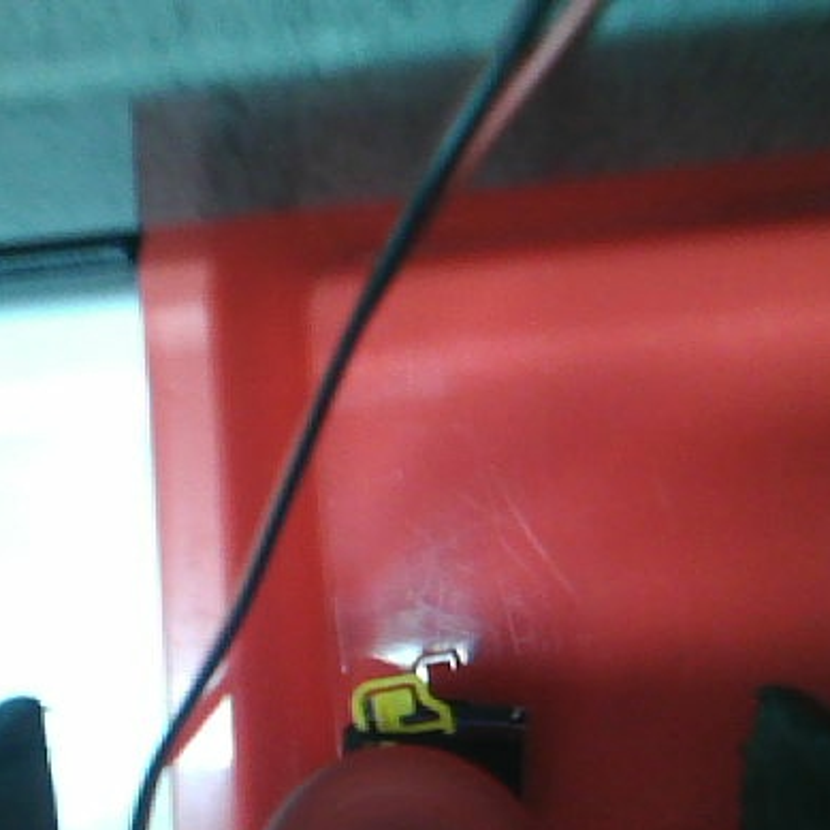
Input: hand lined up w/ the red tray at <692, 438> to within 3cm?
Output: No
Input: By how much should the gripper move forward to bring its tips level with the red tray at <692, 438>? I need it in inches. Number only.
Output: 3.7
